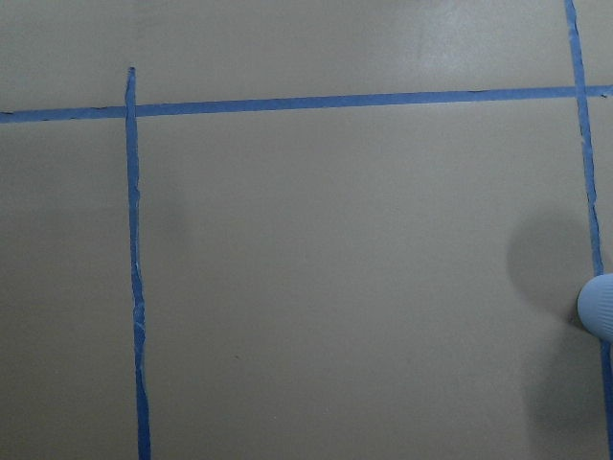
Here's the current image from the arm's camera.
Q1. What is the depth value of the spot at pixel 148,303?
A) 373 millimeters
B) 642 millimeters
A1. A

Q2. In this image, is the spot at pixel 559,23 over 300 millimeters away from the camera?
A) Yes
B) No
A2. A

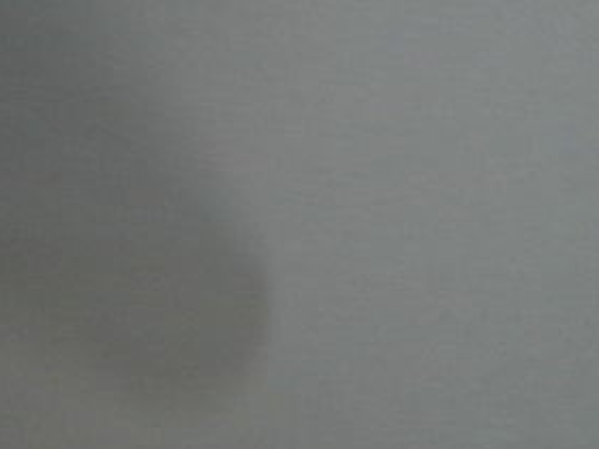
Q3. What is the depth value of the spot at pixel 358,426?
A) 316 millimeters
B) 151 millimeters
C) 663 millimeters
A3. A

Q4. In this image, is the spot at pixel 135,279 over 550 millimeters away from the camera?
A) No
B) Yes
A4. A

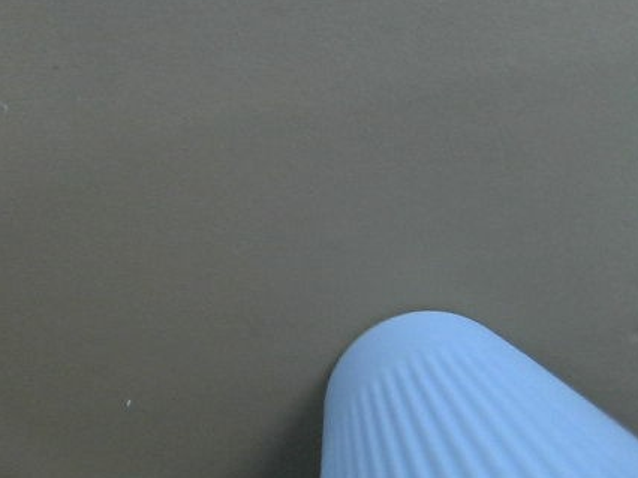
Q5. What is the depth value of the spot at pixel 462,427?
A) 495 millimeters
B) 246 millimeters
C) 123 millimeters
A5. C

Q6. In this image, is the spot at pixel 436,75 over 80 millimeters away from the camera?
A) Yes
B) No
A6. A

